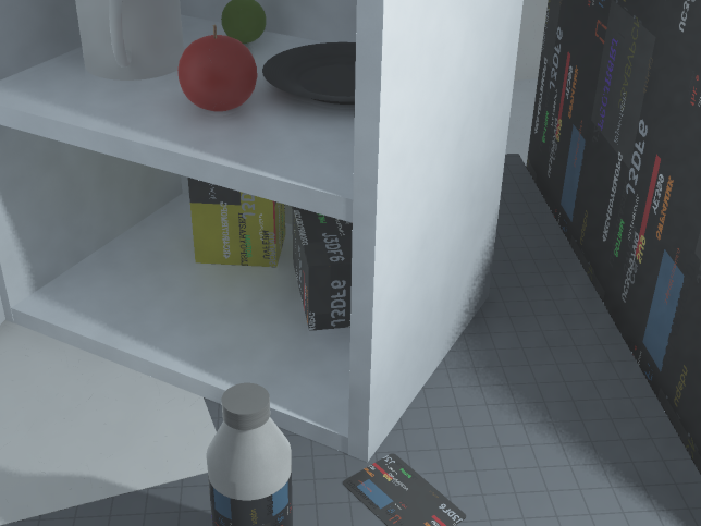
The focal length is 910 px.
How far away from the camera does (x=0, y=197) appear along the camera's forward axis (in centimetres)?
82.6

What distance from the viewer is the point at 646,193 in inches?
33.72

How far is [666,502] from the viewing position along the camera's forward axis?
0.702 meters

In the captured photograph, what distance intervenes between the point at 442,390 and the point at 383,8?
384 millimetres

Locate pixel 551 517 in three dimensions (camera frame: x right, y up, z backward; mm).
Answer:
(151, -192, -687)

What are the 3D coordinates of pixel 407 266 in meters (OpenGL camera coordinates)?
(0.043, -0.003, -0.693)

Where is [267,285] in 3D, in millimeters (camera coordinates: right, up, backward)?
(-84, -23, -914)

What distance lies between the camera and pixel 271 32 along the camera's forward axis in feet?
2.987

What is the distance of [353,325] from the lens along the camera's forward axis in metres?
0.669

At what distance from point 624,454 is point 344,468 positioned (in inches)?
9.04

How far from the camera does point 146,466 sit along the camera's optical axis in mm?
724

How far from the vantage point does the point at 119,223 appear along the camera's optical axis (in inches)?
38.87

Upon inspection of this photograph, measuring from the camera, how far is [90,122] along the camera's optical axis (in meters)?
0.717

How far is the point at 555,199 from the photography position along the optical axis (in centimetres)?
112.8

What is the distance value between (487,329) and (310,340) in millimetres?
177

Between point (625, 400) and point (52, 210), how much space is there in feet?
1.860
